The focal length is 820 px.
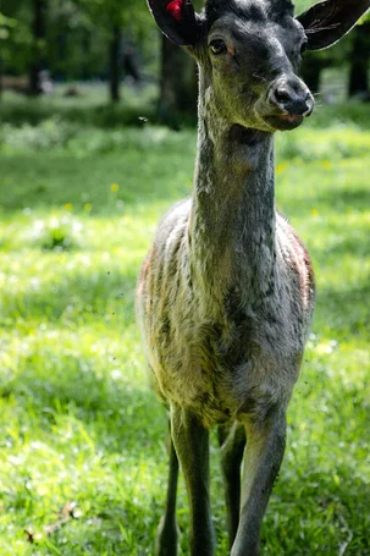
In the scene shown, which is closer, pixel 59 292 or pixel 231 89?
pixel 231 89

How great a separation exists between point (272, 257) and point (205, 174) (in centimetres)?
40

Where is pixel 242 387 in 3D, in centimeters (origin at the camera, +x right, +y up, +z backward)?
(21, -40, -298)

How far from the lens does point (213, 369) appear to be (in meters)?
3.00

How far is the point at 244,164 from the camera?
2.95 metres

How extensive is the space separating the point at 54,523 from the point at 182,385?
58.7 inches

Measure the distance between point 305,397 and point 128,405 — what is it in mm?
1133

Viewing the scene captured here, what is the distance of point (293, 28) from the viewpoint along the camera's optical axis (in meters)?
2.87

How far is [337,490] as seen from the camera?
4404 mm

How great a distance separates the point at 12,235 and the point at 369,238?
4.07 meters

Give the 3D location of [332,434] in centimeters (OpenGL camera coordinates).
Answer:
(88, -93, -490)

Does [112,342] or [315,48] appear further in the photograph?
[112,342]

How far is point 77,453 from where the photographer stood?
183 inches

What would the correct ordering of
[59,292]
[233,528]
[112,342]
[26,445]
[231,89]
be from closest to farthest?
[231,89] < [233,528] < [26,445] < [112,342] < [59,292]

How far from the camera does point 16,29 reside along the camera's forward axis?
27281 mm

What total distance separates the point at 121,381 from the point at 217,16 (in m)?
3.15

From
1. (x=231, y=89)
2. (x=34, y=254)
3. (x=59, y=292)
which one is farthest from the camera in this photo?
(x=34, y=254)

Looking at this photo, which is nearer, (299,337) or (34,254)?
(299,337)

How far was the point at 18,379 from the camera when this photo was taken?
5.55 metres

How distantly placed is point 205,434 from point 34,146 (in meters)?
17.3

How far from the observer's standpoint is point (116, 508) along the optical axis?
14.0 ft

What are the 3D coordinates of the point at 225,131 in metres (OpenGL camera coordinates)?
(0.14, 0.52, -2.94)

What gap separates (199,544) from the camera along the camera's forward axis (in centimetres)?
334
